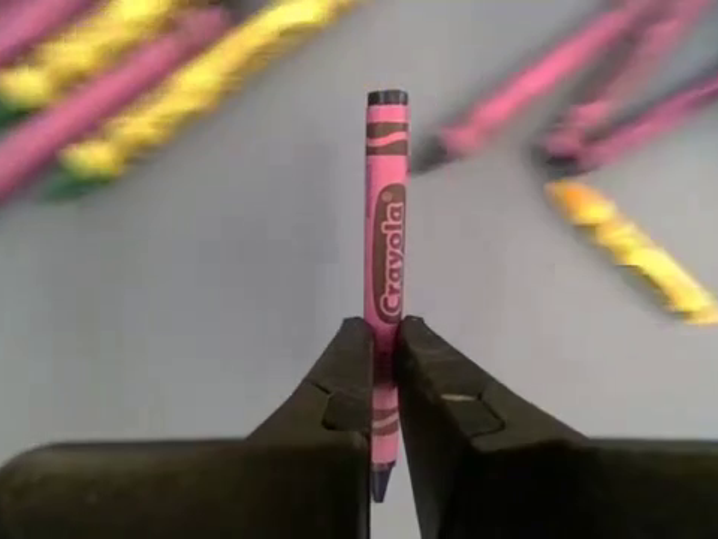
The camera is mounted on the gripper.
> Along the camera's depth axis, how much farther is the spot at pixel 591,253 than the spot at pixel 512,69? Use inches.
1 in farther.
> How far back from the lens is the spot at pixel 539,132? Use inches.
Roughly 6 in from the viewpoint.
> how far away is the spot at pixel 702,301 from the camera in this shot
Use inches.
7 in from the camera.
